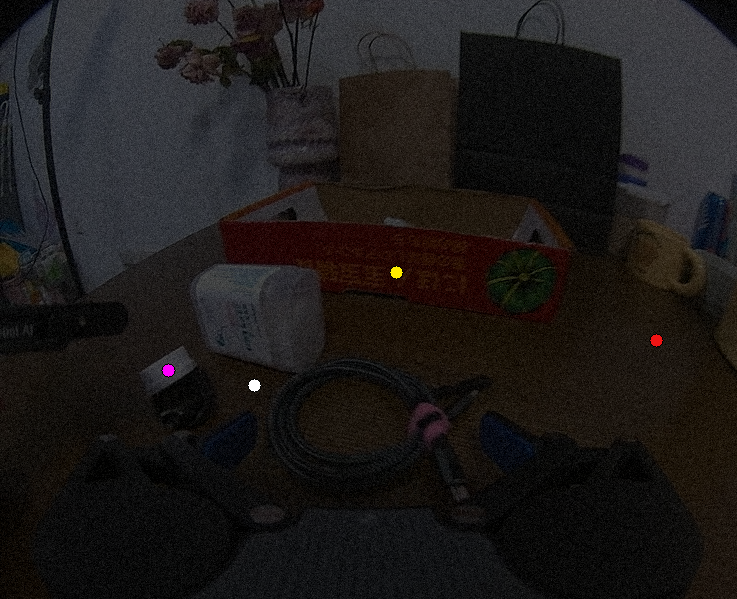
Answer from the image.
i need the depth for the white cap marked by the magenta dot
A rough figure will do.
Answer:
19 centimetres
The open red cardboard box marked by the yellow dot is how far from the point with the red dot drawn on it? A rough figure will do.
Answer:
27 centimetres
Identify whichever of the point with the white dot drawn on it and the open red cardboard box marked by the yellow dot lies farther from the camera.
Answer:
the open red cardboard box marked by the yellow dot
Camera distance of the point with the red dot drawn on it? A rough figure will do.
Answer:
25 centimetres
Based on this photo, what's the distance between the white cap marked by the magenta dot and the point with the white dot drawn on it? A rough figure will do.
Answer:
6 centimetres
